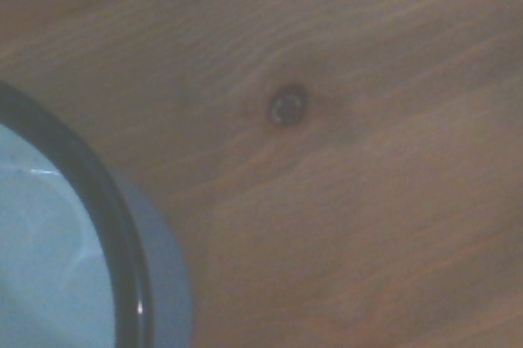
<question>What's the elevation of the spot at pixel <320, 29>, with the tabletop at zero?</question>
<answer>0.000 meters</answer>
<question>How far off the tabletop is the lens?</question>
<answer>0.259 meters</answer>
